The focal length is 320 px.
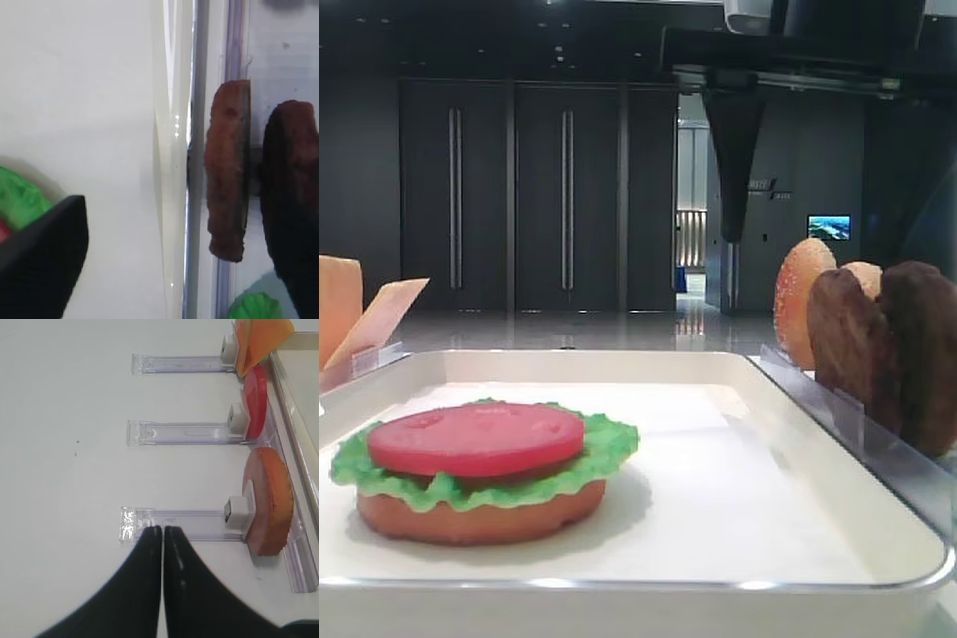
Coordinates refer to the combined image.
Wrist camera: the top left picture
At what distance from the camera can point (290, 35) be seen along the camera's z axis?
0.204m

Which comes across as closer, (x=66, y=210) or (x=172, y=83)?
(x=66, y=210)

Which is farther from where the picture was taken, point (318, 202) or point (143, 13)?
point (143, 13)

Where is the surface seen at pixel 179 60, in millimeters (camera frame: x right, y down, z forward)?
(14, -66, 216)

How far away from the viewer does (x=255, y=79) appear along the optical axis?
211 millimetres

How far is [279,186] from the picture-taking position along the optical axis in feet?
0.517

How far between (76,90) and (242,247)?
0.152 metres

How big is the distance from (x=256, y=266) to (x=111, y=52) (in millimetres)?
180

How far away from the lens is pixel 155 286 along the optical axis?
240 mm

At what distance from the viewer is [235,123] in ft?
0.447

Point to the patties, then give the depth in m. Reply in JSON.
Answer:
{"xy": [228, 186], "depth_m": 0.133}

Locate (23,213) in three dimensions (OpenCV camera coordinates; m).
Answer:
(-0.089, 0.035, 0.223)

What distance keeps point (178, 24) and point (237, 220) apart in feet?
0.455

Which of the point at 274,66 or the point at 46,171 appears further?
the point at 46,171

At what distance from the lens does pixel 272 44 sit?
20.7 cm

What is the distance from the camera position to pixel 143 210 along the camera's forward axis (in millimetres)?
233

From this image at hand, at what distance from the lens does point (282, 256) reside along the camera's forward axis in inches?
4.32

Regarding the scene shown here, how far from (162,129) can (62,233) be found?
13.4 cm
